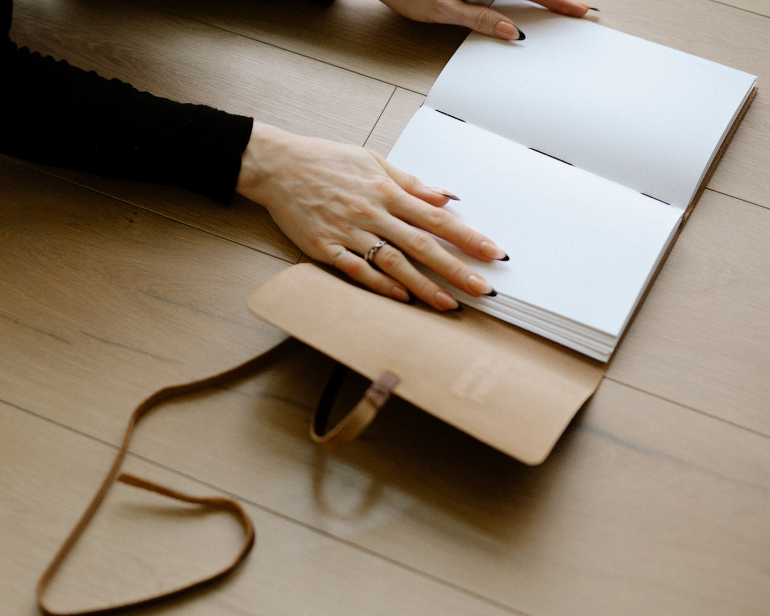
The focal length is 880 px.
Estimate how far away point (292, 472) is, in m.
0.545
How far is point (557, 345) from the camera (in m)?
0.553
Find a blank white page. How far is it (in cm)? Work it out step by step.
Location: (543, 219)
Opposite edges: (404, 131), (645, 286)
Size in pixels = √((645 − 404)² + (286 − 131)²) = 287 px
Real size ≈ 18.7 cm
Distance = focal length × real size / size in pixels = 880 × 18.7 / 287 = 57.3 cm
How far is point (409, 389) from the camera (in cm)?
50.3
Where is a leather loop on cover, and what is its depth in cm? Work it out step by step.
Location: (354, 414)
Opposite edges: (313, 439), (392, 373)
Size in pixels = √((392 − 313)² + (439 − 373)²) = 103 px
Real size ≈ 6.0 cm
Distance = focal length × real size / size in pixels = 880 × 6.0 / 103 = 51.3 cm
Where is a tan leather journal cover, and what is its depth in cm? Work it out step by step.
Location: (448, 353)
Opposite edges: (252, 311), (602, 377)
Size in pixels = √((602 − 252)² + (377 − 311)²) = 356 px
Real size ≈ 21.0 cm
Distance = focal length × real size / size in pixels = 880 × 21.0 / 356 = 51.9 cm
